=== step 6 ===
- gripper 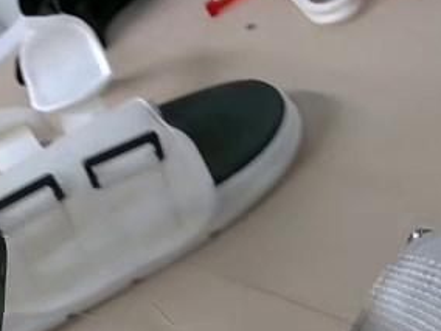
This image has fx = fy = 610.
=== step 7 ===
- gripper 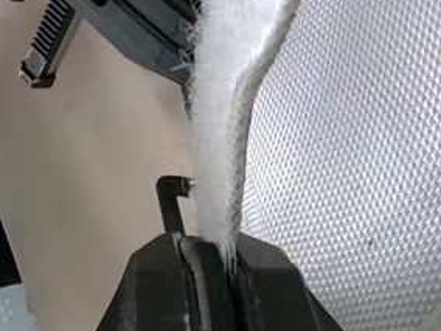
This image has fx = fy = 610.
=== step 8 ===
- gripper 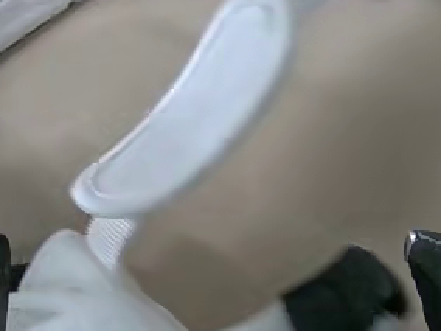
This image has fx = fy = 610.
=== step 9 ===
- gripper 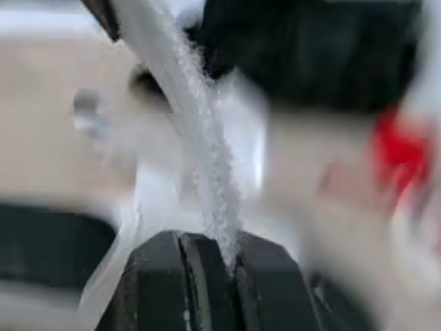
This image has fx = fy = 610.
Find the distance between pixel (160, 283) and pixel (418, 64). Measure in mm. 697 mm
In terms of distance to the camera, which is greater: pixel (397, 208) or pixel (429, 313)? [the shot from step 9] pixel (397, 208)
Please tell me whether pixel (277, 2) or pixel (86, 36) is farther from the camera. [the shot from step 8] pixel (86, 36)
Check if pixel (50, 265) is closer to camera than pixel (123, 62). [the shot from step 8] yep
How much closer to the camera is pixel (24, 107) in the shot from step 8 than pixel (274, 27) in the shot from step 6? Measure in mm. 113 mm
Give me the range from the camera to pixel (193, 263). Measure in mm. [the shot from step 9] 75 mm
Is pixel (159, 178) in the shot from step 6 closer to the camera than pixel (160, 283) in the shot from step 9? nope
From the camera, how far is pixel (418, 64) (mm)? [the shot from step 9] 716 mm
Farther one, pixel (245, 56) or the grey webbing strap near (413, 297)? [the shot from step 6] pixel (245, 56)
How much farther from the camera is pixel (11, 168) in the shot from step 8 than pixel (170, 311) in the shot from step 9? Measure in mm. 196 mm
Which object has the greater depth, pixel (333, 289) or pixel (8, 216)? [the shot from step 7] pixel (8, 216)
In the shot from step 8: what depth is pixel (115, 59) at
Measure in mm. 274 mm
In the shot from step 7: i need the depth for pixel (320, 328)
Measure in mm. 68 mm
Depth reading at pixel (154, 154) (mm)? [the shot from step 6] 241 mm
